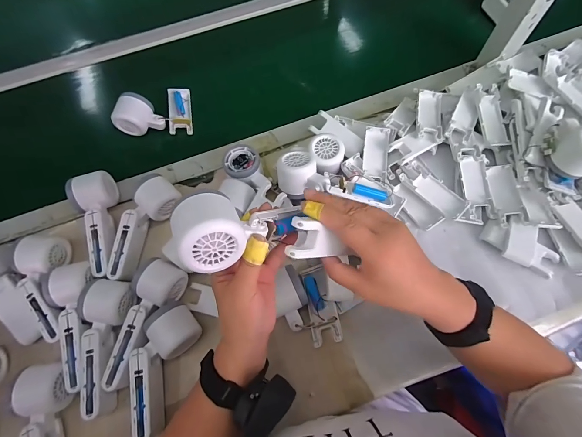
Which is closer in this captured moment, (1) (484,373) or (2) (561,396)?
(2) (561,396)

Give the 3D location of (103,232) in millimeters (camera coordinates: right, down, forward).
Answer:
(-279, 21, 460)

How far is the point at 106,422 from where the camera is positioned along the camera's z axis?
39.2 cm

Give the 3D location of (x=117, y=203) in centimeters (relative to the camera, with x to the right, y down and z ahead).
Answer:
(-27.9, -2.5, 49.9)

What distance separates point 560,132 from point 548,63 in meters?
0.16

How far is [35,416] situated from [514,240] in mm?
664

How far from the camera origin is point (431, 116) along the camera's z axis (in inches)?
20.09

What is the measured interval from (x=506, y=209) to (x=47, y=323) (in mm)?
659

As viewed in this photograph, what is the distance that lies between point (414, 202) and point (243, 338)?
33.6 cm

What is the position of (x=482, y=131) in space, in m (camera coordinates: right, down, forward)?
(0.304, -0.138, 0.492)

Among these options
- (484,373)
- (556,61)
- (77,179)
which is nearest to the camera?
(484,373)

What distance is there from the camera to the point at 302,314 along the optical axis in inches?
17.07

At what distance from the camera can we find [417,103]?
1.731 feet

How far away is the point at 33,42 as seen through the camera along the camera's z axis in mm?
1790

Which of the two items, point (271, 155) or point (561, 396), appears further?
point (271, 155)

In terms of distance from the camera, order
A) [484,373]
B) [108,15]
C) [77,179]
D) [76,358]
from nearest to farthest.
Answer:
[484,373]
[76,358]
[77,179]
[108,15]

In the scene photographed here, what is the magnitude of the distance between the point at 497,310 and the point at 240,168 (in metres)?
0.37

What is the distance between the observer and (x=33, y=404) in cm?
37.7

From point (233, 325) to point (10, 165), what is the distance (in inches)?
37.27

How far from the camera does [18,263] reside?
0.43m

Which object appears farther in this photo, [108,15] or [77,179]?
[108,15]

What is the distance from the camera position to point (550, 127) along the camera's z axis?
17.64 inches

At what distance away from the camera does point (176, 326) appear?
1.341 ft
